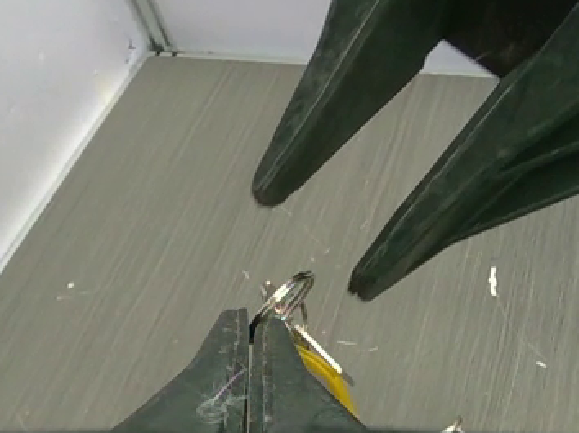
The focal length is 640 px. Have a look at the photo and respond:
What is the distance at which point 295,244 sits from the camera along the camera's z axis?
0.686 m

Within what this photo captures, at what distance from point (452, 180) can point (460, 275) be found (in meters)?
0.508

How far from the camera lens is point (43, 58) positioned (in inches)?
31.79

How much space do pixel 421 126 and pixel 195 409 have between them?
0.696 meters

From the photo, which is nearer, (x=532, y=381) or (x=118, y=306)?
(x=532, y=381)

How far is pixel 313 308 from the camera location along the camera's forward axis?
2.072 ft

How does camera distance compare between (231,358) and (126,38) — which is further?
(126,38)

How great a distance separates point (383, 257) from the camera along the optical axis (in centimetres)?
14.2

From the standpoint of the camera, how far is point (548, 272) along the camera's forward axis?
602mm

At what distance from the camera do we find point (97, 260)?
0.732 metres

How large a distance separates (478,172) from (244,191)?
0.625 meters

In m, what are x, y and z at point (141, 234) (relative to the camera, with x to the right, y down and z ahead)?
(-0.173, 0.021, 0.743)

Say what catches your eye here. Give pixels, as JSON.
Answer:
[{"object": "yellow key", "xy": [327, 381]}, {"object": "silver ring", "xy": [290, 294]}]

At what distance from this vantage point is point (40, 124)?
0.816 m

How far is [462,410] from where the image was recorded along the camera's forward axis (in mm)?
539

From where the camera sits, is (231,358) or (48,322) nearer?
(231,358)

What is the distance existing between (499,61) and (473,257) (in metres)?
0.473

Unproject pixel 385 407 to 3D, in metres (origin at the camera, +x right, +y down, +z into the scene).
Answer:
(0.083, 0.167, 0.555)
